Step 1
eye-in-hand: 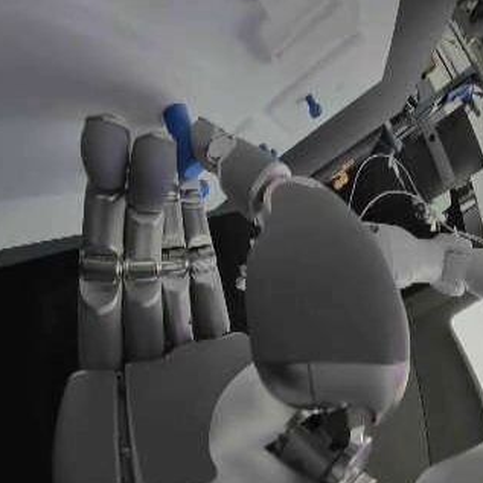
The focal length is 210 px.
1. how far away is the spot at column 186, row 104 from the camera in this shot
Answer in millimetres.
Approx. 131 mm
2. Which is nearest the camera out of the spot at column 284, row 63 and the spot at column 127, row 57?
The spot at column 127, row 57
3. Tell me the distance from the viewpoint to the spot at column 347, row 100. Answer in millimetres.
Approx. 251 mm
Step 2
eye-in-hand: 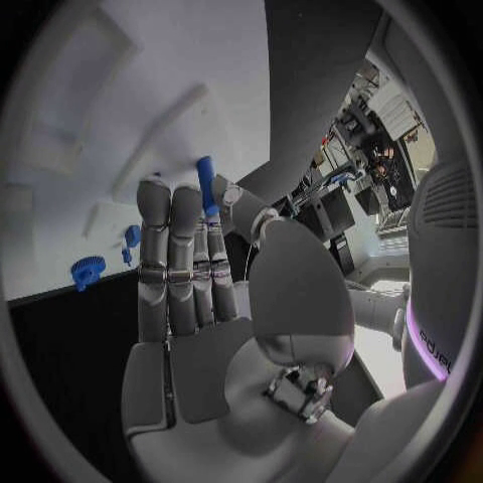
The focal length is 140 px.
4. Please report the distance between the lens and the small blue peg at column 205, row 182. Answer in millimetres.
Approx. 117 mm
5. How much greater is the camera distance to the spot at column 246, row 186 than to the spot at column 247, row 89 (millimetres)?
Approx. 187 mm
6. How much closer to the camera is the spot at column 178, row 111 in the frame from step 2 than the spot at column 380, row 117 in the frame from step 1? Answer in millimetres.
391 mm
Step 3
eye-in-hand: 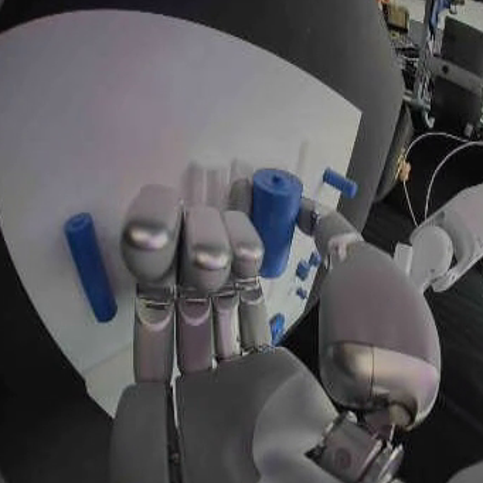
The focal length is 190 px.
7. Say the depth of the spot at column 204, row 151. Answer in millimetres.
Approx. 111 mm
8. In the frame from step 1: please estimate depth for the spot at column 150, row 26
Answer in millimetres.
Approx. 70 mm
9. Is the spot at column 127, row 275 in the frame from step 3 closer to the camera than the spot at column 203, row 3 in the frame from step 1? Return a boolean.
False
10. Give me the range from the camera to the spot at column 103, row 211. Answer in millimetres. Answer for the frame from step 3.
Approx. 87 mm
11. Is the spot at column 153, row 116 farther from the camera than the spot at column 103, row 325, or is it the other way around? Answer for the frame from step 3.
The spot at column 103, row 325
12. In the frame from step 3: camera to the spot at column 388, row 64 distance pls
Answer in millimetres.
Approx. 239 mm
